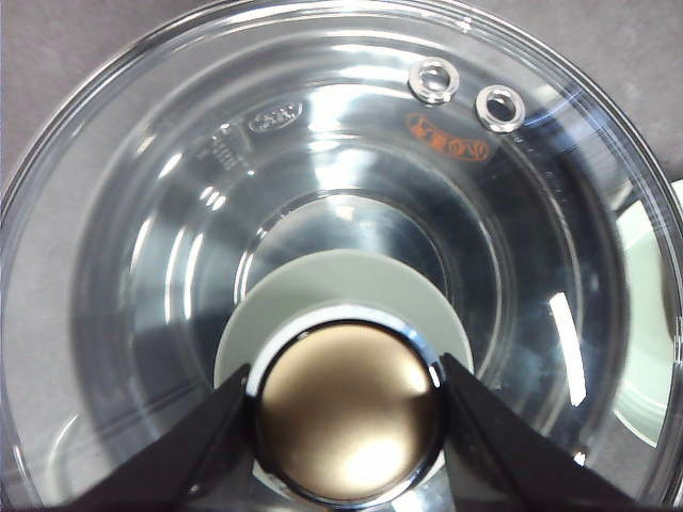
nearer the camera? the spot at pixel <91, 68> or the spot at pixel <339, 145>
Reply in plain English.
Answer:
Between the spot at pixel <91, 68> and the spot at pixel <339, 145>, the lens is nearest to the spot at pixel <339, 145>.
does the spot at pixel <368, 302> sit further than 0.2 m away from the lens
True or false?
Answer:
false
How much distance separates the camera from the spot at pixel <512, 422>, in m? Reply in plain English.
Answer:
Measured from the camera, the spot at pixel <512, 422> is 0.085 m away.
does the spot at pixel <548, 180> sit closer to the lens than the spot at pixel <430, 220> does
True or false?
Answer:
true
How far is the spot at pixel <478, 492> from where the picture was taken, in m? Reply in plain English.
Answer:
Relative to the camera, the spot at pixel <478, 492> sits at a depth of 0.070 m.
